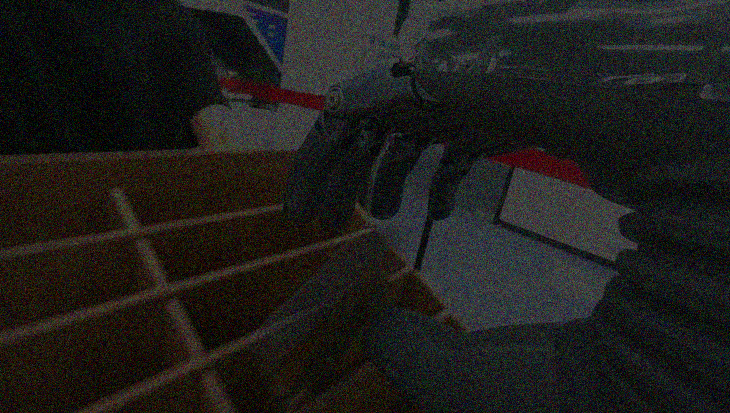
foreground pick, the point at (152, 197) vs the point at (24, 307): The point at (24, 307)
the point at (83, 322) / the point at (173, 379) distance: 0.028 meters
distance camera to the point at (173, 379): 0.093 meters
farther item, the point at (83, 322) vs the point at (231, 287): The point at (231, 287)
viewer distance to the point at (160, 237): 0.126 meters
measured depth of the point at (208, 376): 0.099 meters
